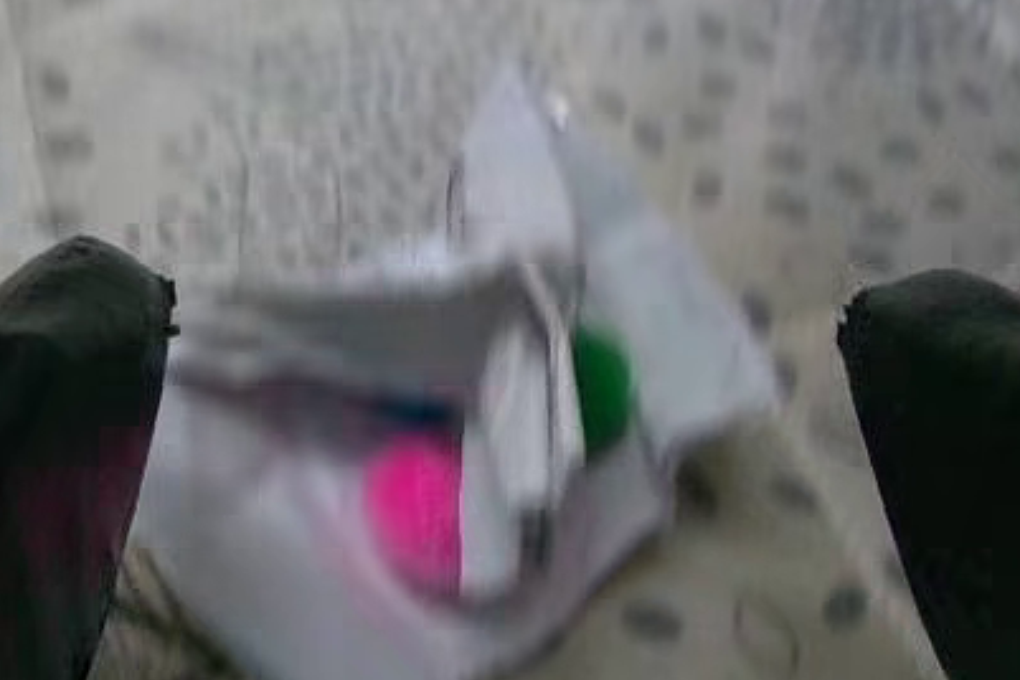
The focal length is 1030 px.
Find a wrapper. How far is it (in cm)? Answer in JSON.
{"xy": [450, 478], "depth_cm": 13.4}
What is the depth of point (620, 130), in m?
0.193
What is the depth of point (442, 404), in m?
0.139
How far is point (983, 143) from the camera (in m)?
0.200
